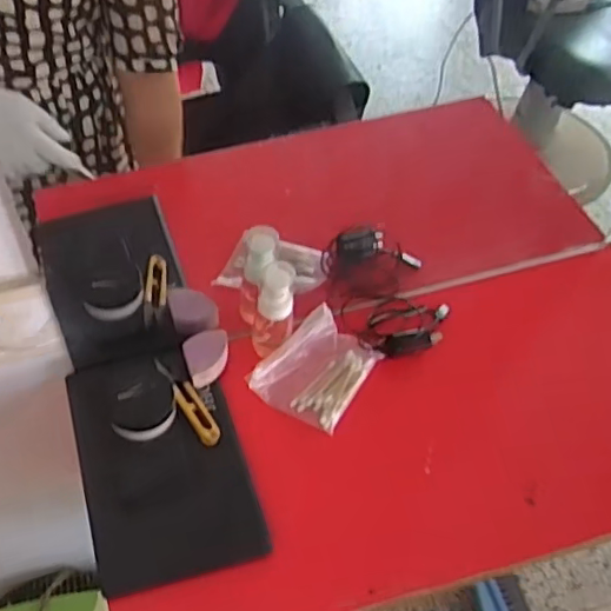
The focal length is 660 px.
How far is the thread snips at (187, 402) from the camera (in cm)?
64.8
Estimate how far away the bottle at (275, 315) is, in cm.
65.1
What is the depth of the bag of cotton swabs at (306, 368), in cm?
66.5
